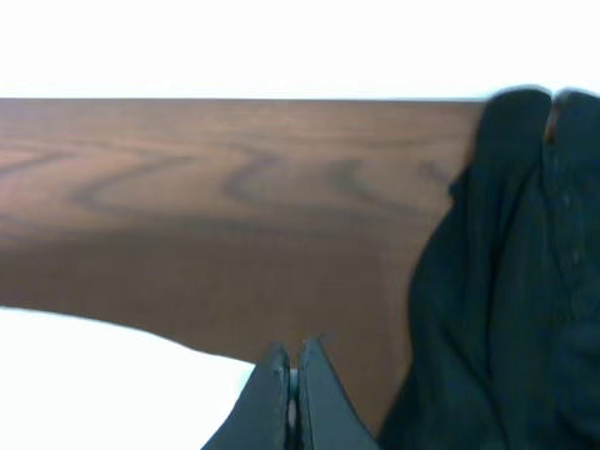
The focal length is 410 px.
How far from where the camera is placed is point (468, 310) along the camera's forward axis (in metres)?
0.29

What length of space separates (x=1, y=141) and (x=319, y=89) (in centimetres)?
30.6

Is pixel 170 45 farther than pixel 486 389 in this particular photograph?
Yes

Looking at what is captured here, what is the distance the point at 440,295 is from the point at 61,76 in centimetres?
38.2

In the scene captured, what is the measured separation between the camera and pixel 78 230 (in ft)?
1.13

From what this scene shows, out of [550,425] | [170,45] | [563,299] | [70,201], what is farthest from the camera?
[70,201]

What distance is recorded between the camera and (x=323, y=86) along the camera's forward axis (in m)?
0.37

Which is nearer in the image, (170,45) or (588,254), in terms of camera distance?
(588,254)

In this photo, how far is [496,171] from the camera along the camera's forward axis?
32.8 cm

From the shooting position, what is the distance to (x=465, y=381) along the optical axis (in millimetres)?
275

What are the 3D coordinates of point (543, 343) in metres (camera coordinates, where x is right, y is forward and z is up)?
(0.165, 0.277, -0.080)

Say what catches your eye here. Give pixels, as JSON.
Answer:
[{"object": "shirt", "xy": [49, 375]}]

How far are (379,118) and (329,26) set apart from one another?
99mm

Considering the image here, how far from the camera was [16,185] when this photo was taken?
1.188 ft

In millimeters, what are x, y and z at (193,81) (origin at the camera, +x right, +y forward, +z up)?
(-98, 367, 131)

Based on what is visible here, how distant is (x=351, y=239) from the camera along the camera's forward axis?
331mm

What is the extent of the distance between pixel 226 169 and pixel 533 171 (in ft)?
0.83

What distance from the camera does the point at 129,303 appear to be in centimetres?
32.0
